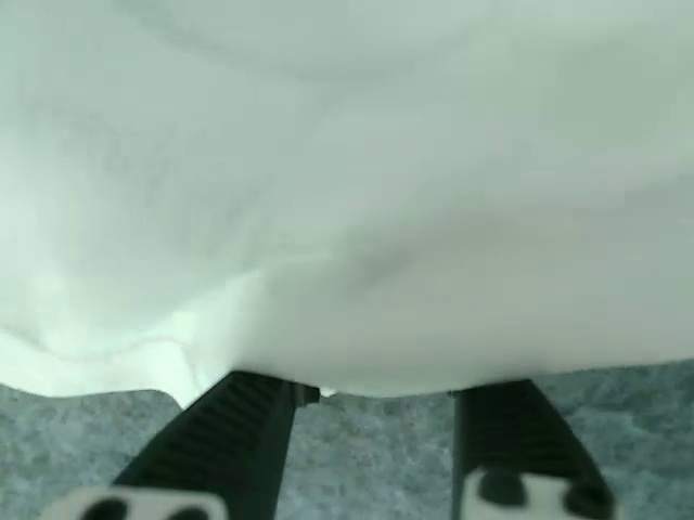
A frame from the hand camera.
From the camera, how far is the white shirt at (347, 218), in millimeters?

126

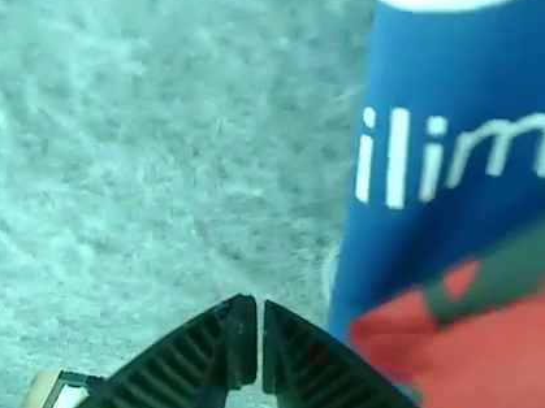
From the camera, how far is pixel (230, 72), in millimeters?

137

